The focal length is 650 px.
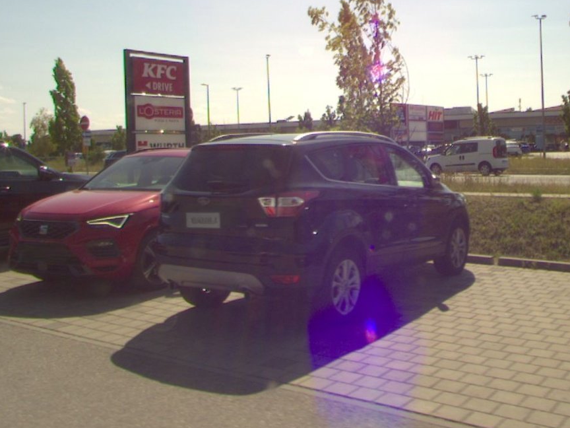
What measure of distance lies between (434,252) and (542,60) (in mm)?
43610

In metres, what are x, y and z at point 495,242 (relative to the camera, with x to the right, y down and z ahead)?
(5.04, 0.67, 15.13)

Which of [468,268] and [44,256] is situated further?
[468,268]

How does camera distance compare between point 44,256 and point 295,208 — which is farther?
point 44,256

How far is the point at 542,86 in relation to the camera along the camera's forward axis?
45917mm

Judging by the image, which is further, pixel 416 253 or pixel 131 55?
pixel 131 55

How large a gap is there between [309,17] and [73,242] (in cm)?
884

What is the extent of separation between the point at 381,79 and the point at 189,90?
32.7 feet

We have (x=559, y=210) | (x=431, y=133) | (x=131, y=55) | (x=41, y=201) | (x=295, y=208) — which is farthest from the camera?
(x=431, y=133)

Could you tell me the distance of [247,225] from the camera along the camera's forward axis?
213 inches

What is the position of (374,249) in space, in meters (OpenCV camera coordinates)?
(0.86, 0.33, 6.20)

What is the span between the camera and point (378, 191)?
628 cm

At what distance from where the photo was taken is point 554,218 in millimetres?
14970

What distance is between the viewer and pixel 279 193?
537 centimetres

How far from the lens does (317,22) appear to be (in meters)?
14.3

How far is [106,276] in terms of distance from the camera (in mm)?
7263

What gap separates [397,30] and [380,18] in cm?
46

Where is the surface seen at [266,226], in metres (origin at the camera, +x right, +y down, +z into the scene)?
(-0.13, 0.10, 5.35)

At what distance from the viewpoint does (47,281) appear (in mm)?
8459

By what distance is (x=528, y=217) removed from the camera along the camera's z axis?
15381 millimetres

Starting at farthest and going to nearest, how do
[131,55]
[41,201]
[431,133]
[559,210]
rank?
[431,133] > [131,55] > [559,210] > [41,201]

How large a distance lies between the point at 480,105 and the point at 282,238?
7055 centimetres

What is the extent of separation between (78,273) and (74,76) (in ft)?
113
